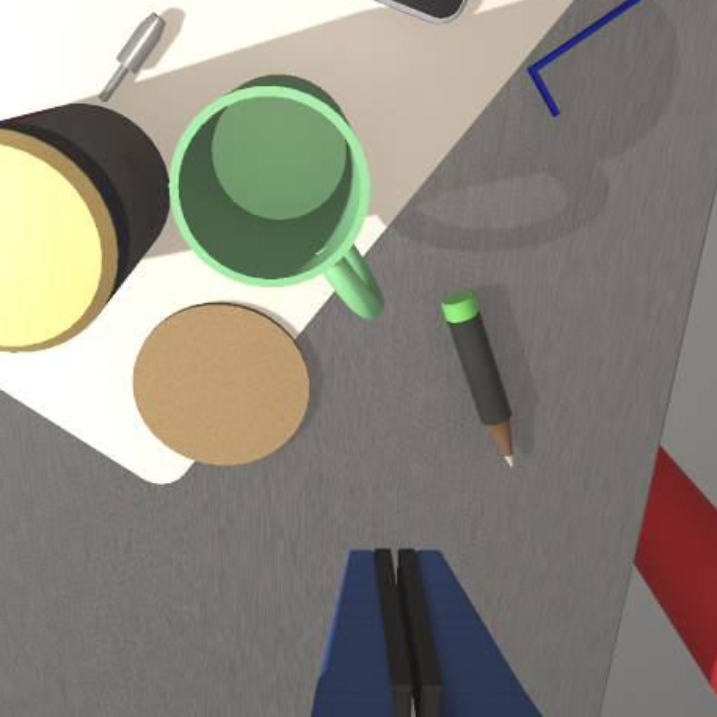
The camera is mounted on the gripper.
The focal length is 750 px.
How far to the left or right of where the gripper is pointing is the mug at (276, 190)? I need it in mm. The TCP must translate sideways to align with the mug at (276, 190), by 28 mm left.
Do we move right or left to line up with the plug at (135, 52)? With the gripper as reference, the plug at (135, 52) sits to the left.
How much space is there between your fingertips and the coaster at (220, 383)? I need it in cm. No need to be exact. The separation between the fingertips and the coaster at (220, 383) measures 27 cm.
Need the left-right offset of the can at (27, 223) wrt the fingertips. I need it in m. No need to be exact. In the left-right direction, the can at (27, 223) is displaced from the claw by 0.10 m left.
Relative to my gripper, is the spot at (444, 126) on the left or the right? To grasp the spot at (444, 126), the jaws have to slide right.
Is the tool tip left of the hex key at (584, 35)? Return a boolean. true
